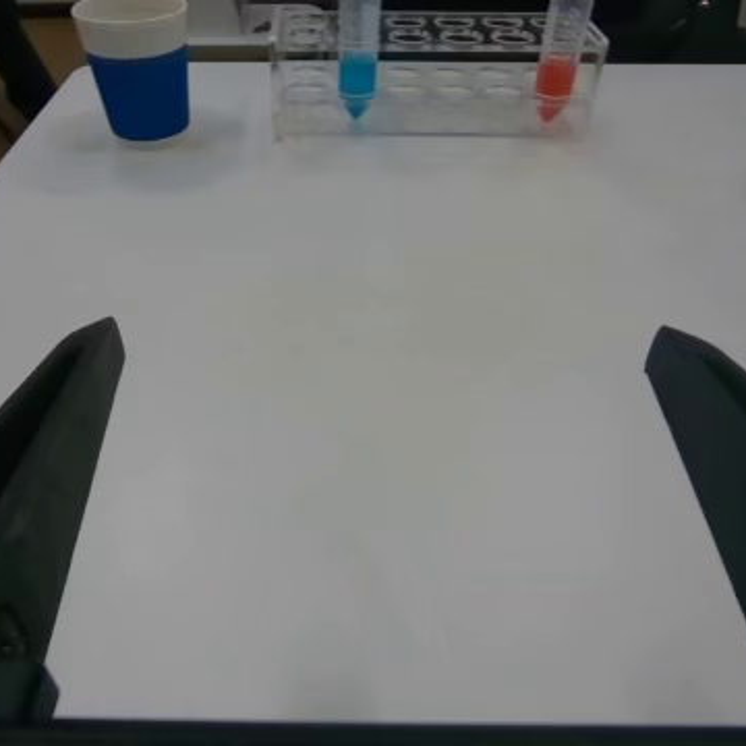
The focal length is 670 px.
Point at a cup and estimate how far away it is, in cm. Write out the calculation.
Position in the image: (133, 30)
Opposite edges: (94, 71), (187, 71)
Size in pixels = 187 − 94 = 93 px
Actual size ≈ 6.3 cm
Depth = focal length × actual size / size in pixels = 670 × 6.3 / 93 = 45.4 cm
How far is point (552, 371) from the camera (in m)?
0.323
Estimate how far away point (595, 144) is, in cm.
50.3
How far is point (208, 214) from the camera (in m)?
0.428
